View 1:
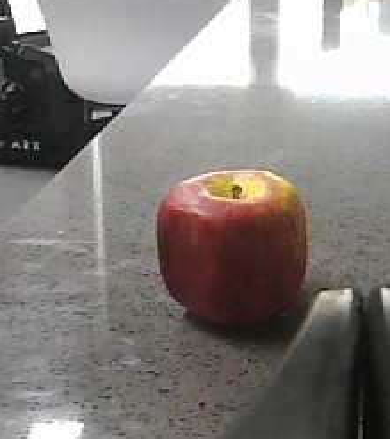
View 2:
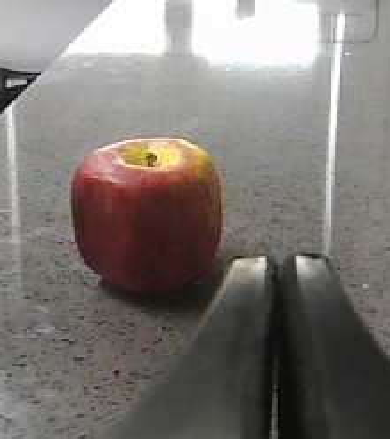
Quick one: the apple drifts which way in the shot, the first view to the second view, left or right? left
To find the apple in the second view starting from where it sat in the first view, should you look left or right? left
